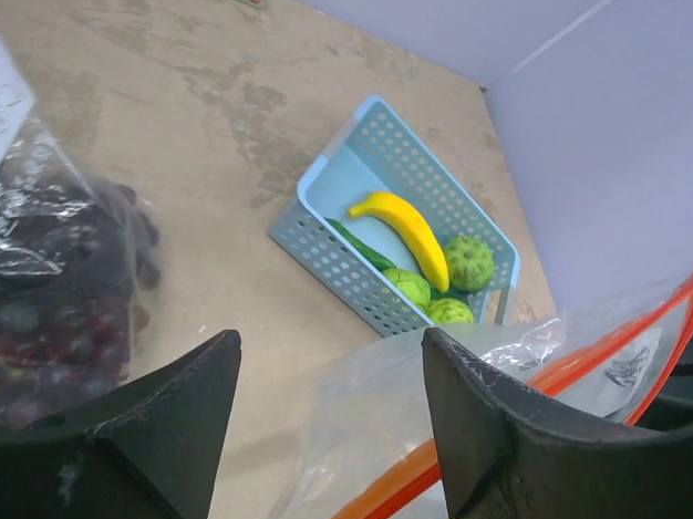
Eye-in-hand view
* **lens-to-surface at x=309, y=352 distance:** 0.430 m
* **lens-to-banana distance:** 0.542 m
* **bumpy green fruits position in the image:** x=471, y=261
* **the light-blue basket seen at x=349, y=283 z-depth:** 0.442 m
